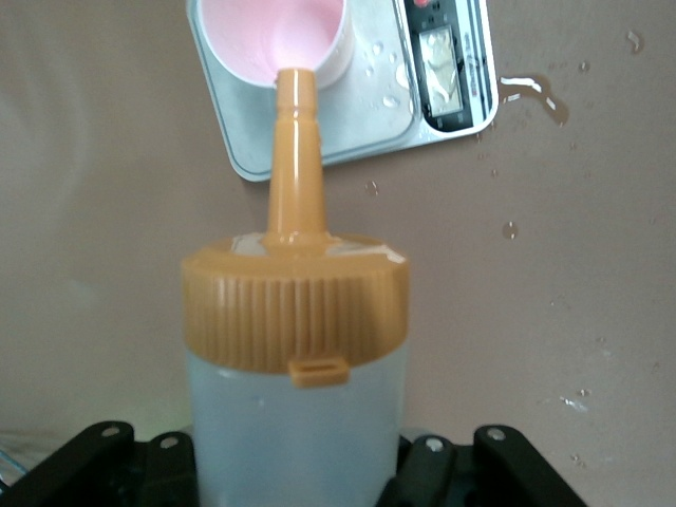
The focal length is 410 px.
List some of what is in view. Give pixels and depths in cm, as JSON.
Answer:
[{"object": "whitish sauce bottle", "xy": [297, 424], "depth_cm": 7.2}]

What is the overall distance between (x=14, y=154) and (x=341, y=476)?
1.518 feet

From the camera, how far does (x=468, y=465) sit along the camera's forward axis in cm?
10.2

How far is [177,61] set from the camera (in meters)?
0.34

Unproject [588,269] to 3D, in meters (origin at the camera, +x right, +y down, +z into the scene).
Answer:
(0.192, 0.011, 0.314)

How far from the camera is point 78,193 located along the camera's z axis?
1.266 ft

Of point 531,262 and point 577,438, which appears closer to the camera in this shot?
point 531,262

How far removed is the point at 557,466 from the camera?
360mm

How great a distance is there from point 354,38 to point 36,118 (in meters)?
0.31

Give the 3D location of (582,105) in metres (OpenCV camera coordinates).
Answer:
(0.171, -0.106, 0.287)

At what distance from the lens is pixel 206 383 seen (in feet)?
0.24

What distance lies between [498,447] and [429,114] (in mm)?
242

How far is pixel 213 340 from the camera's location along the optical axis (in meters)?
0.07

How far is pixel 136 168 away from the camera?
367 millimetres

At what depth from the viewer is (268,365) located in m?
0.07

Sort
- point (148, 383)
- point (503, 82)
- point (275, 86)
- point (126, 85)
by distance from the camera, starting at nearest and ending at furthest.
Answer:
point (275, 86)
point (503, 82)
point (126, 85)
point (148, 383)

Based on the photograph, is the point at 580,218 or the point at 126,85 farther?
the point at 126,85

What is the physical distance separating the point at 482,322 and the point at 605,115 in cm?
17.8
